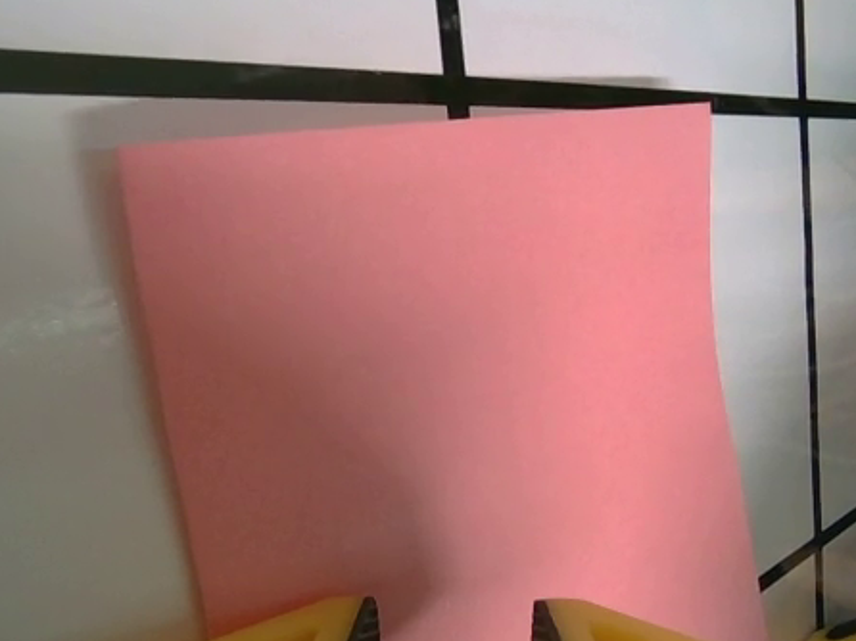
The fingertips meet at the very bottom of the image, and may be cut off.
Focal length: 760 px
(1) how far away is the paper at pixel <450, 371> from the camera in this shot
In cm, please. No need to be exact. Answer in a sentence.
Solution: The paper at pixel <450, 371> sits about 10 cm away.
